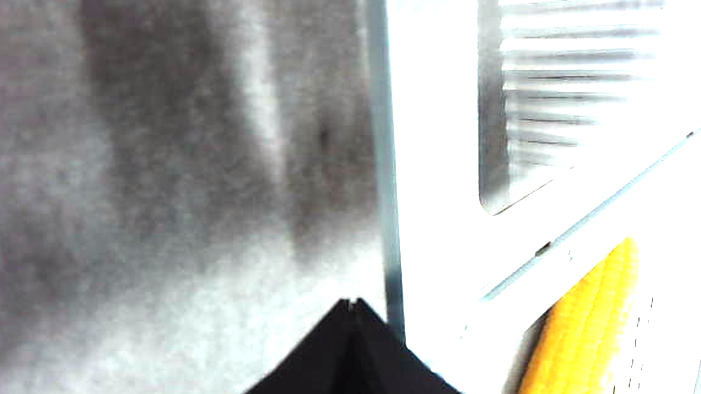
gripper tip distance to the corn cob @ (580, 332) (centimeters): 20
